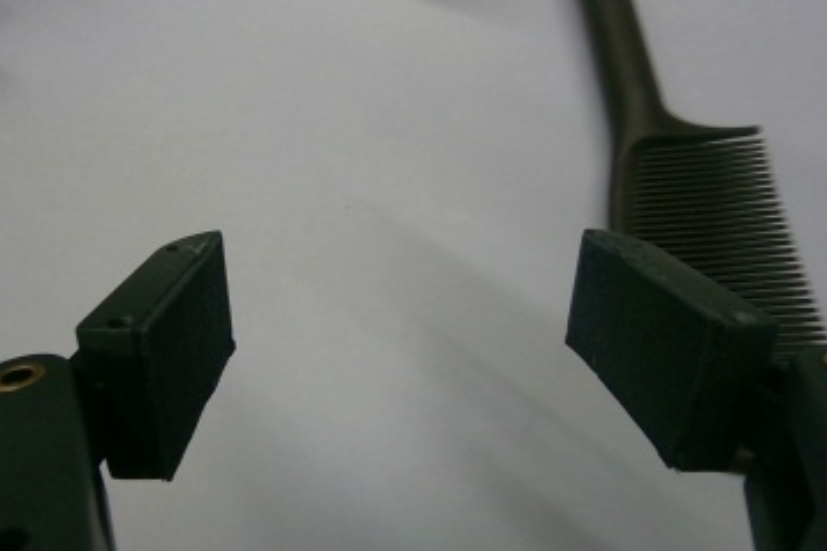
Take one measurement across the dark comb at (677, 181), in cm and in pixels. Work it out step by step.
Actual span ~ 5.3 cm
Opposite edges: (613, 202), (765, 153)
Span in pixels = sqrt((765 - 613)**2 + (202 - 153)**2) = 160 px
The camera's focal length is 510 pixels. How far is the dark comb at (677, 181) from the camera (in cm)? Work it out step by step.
Distance = focal length * actual span / span in pixels = 510 * 5.3 / 160 = 16.9 cm
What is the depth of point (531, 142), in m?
0.191
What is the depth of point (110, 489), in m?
0.168
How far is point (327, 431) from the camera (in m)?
0.159
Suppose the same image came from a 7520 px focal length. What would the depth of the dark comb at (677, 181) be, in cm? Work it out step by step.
Distance = focal length * actual span / span in pixels = 7520 * 5.3 / 160 = 249.1 cm
